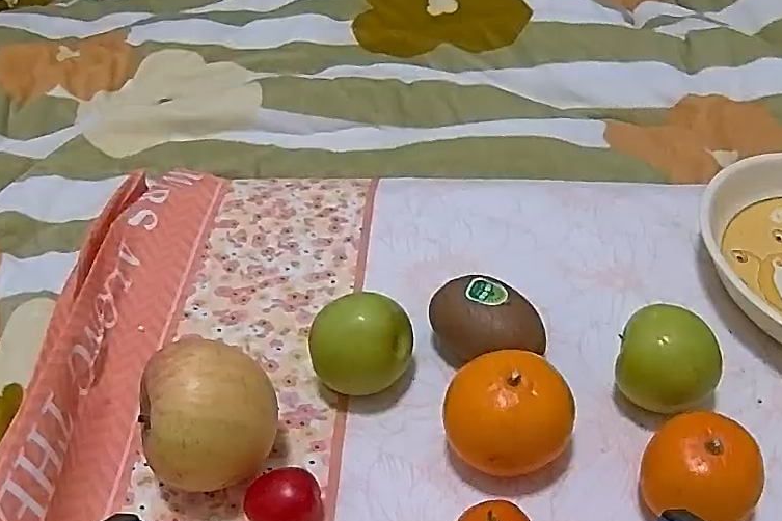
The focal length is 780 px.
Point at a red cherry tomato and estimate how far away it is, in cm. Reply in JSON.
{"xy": [286, 503], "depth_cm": 34.4}
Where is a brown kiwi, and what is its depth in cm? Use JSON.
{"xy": [486, 317], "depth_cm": 39.7}
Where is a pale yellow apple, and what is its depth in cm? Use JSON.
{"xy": [208, 415], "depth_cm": 33.0}
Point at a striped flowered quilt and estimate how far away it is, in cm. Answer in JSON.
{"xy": [309, 80], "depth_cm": 94.7}
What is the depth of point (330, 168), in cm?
87.8
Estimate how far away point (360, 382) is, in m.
0.389
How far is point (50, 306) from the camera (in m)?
0.763
